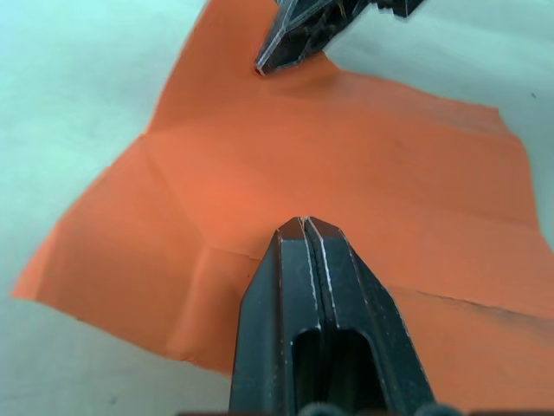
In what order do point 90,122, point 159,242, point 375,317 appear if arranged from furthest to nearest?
point 90,122
point 159,242
point 375,317

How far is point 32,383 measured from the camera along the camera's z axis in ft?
0.248

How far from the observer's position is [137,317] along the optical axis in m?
0.079

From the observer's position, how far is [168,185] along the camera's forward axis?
3.97 inches

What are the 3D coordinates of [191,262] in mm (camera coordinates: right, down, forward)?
(-22, 14, 88)

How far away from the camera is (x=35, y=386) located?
76 millimetres

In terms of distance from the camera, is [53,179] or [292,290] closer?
[292,290]

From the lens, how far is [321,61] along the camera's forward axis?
0.480 ft

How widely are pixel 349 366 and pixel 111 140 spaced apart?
0.109m

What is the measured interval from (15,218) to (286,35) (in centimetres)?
10.8

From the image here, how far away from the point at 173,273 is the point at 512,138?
6.28 inches

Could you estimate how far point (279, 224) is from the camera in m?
0.099

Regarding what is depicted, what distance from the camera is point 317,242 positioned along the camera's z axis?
0.243ft

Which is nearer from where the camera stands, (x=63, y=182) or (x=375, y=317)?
(x=375, y=317)

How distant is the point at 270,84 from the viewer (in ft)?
0.457

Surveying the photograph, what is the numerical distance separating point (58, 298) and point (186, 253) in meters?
0.030

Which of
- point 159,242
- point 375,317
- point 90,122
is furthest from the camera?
point 90,122

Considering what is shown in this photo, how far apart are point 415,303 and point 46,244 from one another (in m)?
0.093

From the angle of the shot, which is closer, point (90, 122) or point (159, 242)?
point (159, 242)

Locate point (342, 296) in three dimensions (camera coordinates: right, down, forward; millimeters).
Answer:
(12, 16, 63)

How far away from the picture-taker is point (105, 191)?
0.094 m

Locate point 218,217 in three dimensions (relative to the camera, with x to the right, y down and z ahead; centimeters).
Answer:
(-1.7, 0.3, 9.8)

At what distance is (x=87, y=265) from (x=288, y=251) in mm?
49
